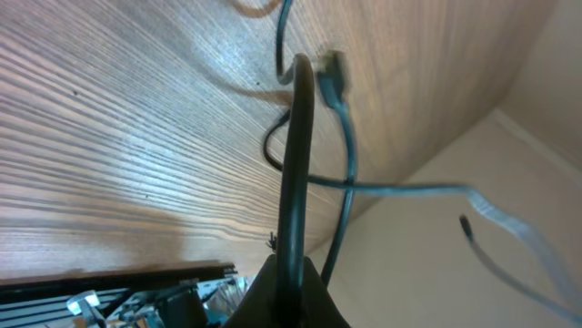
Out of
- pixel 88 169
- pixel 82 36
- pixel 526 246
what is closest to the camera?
pixel 82 36

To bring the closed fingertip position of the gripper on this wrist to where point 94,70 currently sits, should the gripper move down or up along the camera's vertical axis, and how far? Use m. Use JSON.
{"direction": "up", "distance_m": 0.089}

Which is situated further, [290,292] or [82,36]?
[82,36]

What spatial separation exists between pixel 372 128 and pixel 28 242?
1.384 feet

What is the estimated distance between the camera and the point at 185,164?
28.0cm

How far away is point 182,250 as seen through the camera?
412 mm

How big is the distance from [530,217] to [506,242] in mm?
87

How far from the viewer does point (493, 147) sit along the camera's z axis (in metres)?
0.804

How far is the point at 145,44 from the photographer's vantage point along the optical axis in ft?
0.578

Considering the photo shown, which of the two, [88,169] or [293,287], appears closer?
[293,287]

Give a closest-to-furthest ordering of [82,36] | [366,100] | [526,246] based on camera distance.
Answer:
1. [82,36]
2. [366,100]
3. [526,246]

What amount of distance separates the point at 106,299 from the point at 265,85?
0.325 m

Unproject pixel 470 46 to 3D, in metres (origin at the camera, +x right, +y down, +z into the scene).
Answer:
(0.261, -0.172, 0.425)

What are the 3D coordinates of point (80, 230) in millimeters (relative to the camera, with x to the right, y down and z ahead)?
(-194, 60, 269)

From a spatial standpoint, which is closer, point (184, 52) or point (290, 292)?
point (290, 292)

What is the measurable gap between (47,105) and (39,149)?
3.7 cm

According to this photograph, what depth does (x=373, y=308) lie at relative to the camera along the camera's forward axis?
32.12 inches

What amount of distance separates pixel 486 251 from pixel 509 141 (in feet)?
0.987

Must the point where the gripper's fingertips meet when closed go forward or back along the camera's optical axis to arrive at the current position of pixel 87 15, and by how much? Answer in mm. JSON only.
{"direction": "forward", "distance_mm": 55}

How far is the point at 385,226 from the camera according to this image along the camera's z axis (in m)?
0.863

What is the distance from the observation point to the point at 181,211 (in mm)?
339

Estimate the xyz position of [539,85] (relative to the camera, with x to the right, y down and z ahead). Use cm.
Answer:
(54.2, -17.4, 63.7)

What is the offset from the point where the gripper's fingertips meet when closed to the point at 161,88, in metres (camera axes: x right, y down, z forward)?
(-0.090, -0.087, 0.110)

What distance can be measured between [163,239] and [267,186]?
5.82 inches

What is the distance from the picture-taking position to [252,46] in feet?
0.720

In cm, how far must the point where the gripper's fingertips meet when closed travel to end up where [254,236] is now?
44.9

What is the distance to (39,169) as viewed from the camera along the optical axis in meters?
0.200
